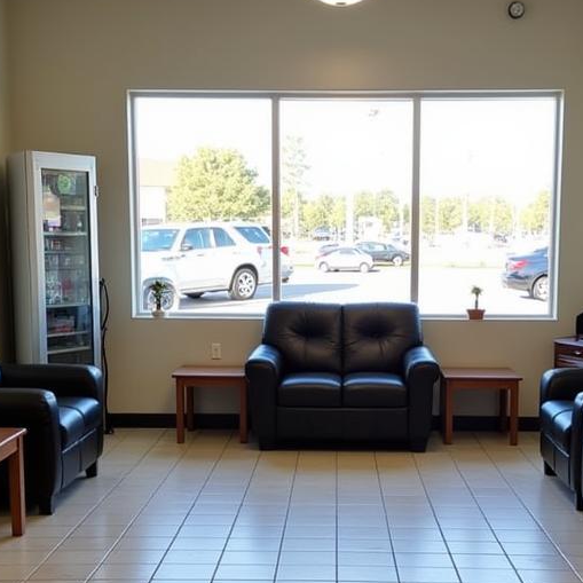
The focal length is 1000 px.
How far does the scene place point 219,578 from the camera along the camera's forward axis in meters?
3.94

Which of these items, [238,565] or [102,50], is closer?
[238,565]

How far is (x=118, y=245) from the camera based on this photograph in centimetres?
718

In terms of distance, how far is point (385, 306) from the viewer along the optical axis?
6997 mm

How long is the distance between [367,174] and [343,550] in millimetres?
3526

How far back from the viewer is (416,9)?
6935mm

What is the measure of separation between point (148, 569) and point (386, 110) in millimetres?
4153

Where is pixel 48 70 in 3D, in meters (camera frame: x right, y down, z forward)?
(-1.65, -1.50, 7.08)

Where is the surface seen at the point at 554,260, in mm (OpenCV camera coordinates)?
(1861, -216, 7038)

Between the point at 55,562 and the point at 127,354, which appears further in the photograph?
the point at 127,354

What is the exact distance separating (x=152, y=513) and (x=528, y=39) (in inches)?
163

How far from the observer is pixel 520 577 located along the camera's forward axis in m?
3.93

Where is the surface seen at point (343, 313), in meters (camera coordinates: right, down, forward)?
(0.36, 0.16, 7.00)

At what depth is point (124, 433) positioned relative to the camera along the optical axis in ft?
23.1

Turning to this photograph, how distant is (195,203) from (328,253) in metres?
1.01

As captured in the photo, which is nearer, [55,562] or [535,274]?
[55,562]

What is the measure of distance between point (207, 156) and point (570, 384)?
3.07 metres

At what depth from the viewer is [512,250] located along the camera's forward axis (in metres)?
7.17

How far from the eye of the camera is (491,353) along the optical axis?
7.09 m

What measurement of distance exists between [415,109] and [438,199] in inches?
25.5

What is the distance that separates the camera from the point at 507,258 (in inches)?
283
